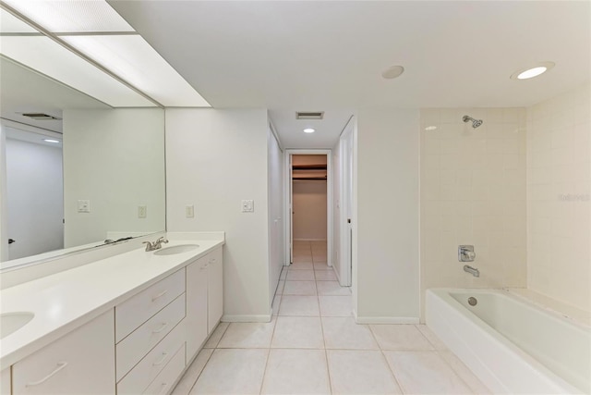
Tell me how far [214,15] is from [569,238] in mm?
3000

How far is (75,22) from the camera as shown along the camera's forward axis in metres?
1.17

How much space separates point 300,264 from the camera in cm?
408

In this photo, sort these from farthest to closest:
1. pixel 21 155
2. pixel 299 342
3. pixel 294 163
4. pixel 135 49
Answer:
pixel 294 163
pixel 299 342
pixel 135 49
pixel 21 155

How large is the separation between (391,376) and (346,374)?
1.01 ft

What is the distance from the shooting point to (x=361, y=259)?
2.17 m

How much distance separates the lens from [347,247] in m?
3.05

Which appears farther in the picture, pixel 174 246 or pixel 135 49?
pixel 174 246

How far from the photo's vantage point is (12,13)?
1.07 meters

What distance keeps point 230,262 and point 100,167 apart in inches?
51.0

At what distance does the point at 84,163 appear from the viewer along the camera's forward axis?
146 centimetres

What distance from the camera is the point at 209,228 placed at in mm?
2154

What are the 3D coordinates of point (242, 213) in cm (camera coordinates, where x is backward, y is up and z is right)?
(-216, -16, -53)

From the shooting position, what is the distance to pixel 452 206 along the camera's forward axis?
83.4 inches

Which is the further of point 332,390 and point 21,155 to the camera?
point 332,390

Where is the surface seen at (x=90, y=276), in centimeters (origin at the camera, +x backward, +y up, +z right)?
(-121, -44, -115)

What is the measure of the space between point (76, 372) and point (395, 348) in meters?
2.01

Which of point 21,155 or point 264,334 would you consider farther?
point 264,334

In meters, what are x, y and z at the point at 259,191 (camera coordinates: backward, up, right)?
(-2.15, 0.06, -0.35)

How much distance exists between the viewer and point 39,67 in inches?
49.1

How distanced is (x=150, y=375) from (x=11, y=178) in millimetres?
1228

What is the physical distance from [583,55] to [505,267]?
1.75 metres

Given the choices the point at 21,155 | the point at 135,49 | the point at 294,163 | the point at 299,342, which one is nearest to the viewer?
the point at 21,155
